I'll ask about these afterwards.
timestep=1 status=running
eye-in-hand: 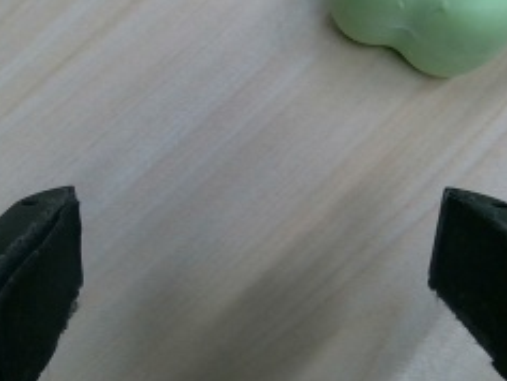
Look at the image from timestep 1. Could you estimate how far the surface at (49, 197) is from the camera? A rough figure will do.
3 inches

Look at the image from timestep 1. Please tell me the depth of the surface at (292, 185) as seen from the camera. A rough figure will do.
5 inches

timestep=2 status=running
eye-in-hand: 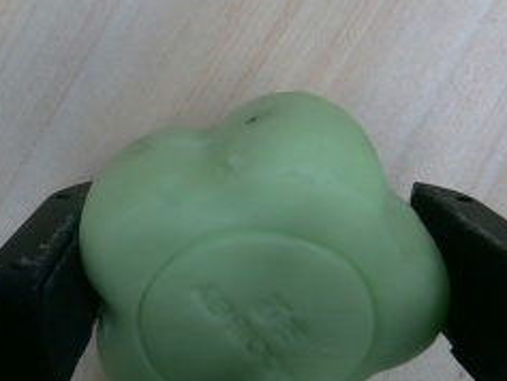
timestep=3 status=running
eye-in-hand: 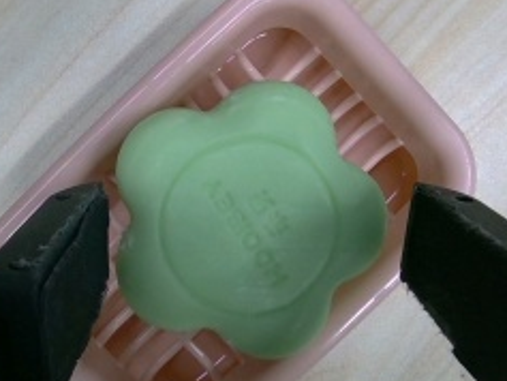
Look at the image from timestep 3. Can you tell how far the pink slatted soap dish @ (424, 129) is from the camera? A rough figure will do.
5 inches

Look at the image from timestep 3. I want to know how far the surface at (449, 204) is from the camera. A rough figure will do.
3 inches

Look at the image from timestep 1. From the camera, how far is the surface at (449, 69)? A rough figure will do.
5 inches

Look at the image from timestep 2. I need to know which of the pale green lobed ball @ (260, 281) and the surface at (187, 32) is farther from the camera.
the surface at (187, 32)

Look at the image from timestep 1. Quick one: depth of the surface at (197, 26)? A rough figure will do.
6 inches

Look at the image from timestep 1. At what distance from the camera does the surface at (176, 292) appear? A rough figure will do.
5 inches

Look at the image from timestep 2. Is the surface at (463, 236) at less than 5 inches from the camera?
yes

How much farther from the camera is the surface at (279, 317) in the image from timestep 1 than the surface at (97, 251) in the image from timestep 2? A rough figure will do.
2 inches

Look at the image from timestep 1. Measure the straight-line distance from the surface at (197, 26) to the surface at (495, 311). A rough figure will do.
5 inches

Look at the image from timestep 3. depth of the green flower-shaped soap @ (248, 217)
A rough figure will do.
4 inches

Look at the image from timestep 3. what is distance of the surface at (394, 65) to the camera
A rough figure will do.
5 inches

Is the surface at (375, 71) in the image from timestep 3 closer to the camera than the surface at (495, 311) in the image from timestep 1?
no

